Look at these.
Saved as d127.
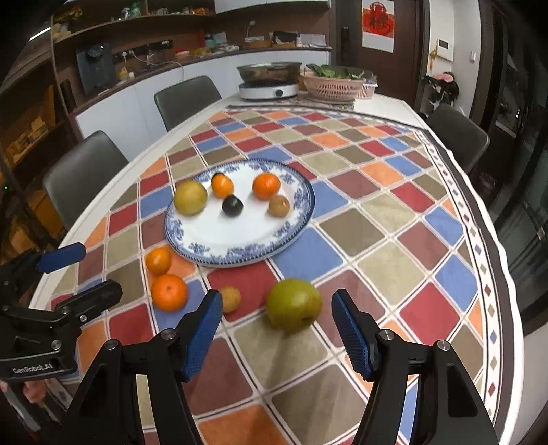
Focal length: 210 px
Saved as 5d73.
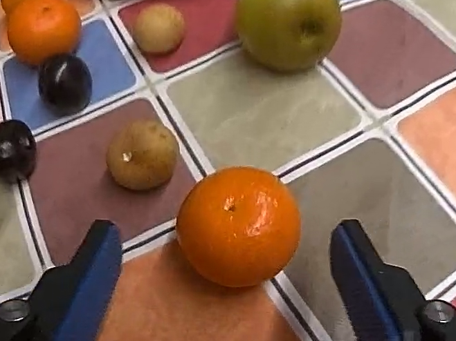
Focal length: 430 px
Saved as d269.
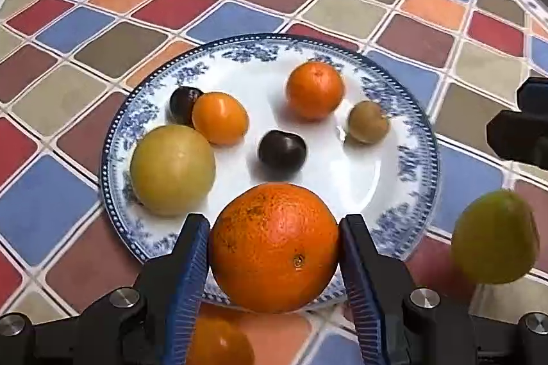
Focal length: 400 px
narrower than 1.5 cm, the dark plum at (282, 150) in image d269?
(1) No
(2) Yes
1
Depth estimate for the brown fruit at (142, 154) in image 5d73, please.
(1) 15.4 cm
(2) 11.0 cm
1
